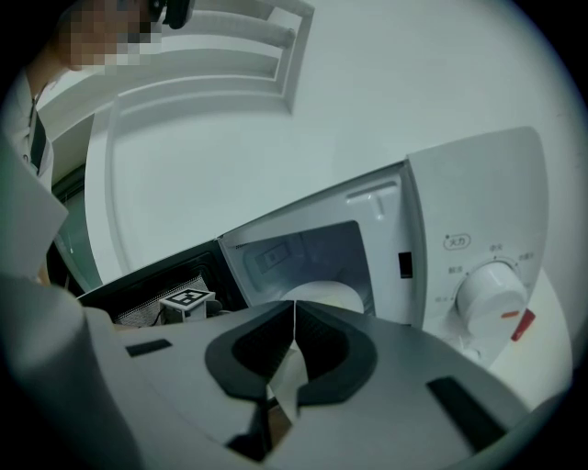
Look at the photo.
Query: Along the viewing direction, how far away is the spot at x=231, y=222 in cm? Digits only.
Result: 51.2
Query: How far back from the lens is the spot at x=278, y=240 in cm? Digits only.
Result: 43.2
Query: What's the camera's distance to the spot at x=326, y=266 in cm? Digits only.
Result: 43.8
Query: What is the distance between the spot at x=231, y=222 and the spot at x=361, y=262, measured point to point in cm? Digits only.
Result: 46.9
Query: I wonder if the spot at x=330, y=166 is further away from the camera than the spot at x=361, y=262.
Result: Yes.
